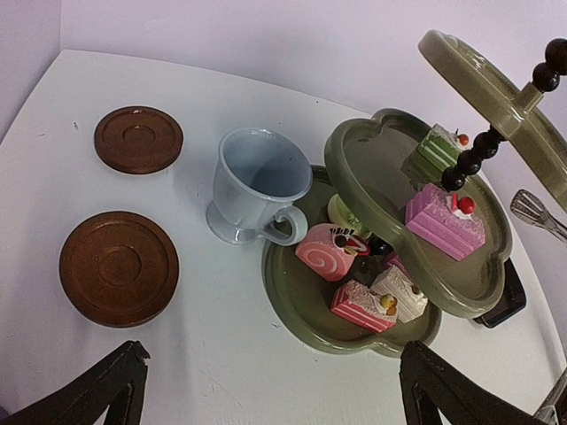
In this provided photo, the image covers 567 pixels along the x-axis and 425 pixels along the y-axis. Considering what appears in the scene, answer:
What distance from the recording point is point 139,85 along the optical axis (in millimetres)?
397

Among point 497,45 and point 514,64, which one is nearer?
point 497,45

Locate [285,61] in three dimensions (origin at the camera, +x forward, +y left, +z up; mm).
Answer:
(519, -20, 271)

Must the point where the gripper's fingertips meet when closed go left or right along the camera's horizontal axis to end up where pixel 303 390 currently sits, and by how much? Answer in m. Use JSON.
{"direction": "right", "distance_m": 0.027}

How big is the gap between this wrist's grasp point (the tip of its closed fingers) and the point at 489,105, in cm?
16.8

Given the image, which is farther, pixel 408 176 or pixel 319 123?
pixel 319 123

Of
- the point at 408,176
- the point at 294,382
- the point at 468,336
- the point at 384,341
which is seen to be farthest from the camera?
the point at 468,336

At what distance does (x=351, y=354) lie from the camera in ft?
0.920

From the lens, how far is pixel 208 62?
0.492m

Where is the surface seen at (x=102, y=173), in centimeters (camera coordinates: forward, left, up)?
(28.9, 18.8, 3.5)

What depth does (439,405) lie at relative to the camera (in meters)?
0.063

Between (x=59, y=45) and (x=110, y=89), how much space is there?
0.612 feet

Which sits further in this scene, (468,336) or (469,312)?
(468,336)

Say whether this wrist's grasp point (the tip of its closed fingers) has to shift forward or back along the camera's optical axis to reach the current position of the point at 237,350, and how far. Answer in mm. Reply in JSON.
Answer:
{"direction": "forward", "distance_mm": 150}

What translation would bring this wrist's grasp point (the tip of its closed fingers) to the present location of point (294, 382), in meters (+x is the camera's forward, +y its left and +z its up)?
(0.150, -0.018, -0.108)

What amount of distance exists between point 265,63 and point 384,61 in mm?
246

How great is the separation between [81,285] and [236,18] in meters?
0.452

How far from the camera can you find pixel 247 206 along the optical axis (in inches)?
9.93

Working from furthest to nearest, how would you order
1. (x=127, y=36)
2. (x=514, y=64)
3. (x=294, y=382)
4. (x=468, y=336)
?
(x=514, y=64) > (x=127, y=36) > (x=468, y=336) > (x=294, y=382)

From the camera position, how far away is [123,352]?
79mm

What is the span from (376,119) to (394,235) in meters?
0.142

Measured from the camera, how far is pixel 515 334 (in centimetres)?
40.9

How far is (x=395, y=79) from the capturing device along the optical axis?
1.892 ft

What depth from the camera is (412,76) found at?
573 millimetres

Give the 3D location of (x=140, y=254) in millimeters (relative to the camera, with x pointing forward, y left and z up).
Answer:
(251, 121, -43)

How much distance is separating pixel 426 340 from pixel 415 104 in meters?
0.548

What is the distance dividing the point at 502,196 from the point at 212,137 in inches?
34.47
